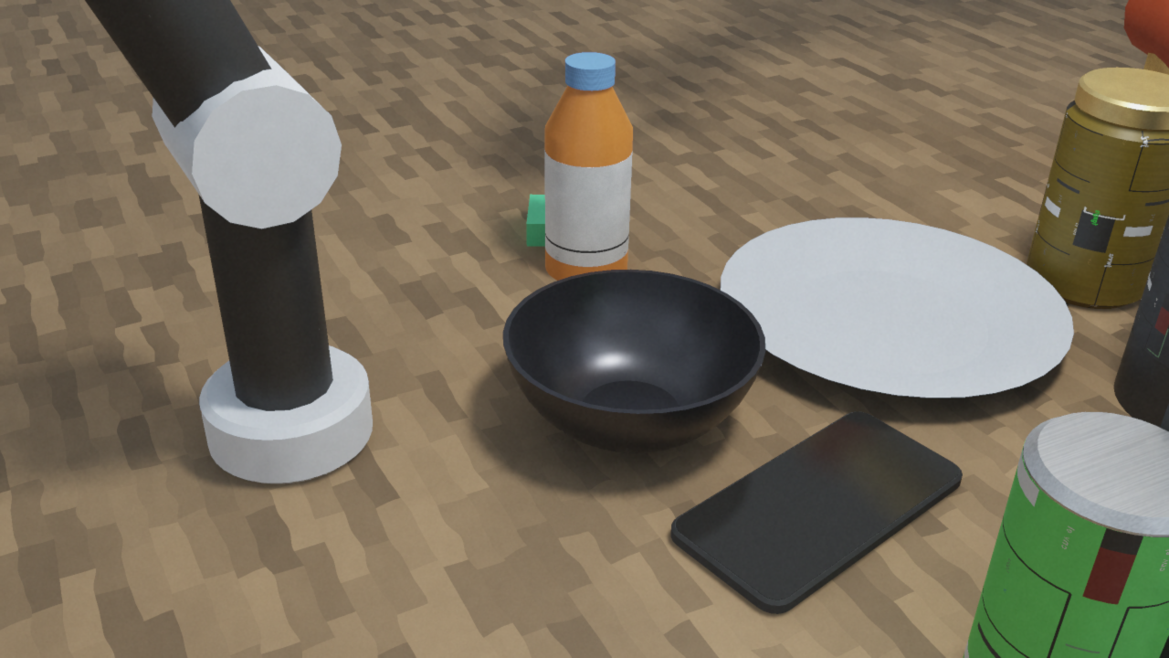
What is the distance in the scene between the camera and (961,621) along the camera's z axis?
49.9 centimetres

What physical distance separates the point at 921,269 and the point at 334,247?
392 millimetres

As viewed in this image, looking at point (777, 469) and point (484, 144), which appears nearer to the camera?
point (777, 469)

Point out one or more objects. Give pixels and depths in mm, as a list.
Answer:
- bottle (587, 172): 691 mm
- jar (1106, 190): 677 mm

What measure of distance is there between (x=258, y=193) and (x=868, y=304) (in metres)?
0.393

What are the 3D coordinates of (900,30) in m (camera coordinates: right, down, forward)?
(0.328, -0.310, 1.184)

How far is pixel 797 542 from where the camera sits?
52.7 centimetres

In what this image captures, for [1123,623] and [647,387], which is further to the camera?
[647,387]

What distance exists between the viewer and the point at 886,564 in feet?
1.732

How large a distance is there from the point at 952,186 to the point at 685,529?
1.498 feet

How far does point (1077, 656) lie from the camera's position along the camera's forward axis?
0.410m

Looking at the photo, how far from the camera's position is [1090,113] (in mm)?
671

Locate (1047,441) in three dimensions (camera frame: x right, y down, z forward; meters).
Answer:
(0.166, 0.041, 0.409)

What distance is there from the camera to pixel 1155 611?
0.396 metres

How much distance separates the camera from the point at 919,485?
1.845 ft

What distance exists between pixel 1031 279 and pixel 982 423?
142mm

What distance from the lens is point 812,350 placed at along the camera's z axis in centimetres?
66.4

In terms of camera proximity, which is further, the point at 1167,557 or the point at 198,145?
the point at 198,145
